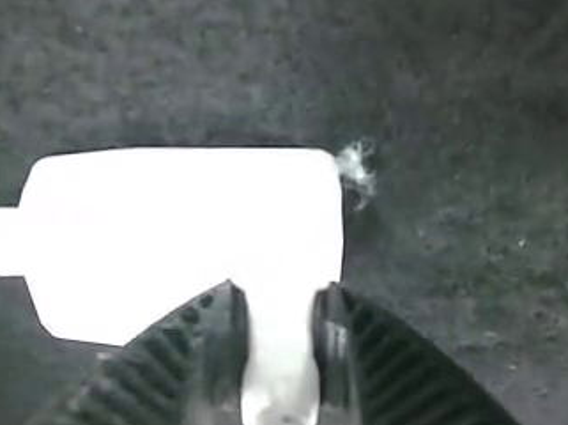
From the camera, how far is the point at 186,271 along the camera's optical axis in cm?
13.4

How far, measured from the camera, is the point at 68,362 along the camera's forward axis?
0.168 meters

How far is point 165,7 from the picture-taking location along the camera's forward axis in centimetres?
11.0

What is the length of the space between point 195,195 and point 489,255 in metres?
0.054

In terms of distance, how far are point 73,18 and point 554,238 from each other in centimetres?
8.7

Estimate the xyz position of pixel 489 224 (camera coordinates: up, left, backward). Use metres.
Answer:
(-0.002, -0.035, -0.137)

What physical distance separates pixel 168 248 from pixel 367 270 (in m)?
0.037

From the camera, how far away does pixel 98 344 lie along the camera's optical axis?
0.534 ft

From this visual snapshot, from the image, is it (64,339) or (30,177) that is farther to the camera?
(64,339)

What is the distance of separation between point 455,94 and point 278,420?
5.5 cm

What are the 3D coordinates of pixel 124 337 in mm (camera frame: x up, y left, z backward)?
(-22, 28, -144)

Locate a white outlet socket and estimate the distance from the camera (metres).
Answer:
(184, 236), 0.130 metres

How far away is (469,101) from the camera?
11.9cm

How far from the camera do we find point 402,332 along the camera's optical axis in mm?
117

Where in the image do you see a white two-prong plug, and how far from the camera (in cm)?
[278, 404], 12.2 cm

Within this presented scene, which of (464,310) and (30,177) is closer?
(30,177)

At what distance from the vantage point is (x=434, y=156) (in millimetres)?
127

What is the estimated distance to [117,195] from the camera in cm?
12.9

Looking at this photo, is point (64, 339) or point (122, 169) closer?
point (122, 169)
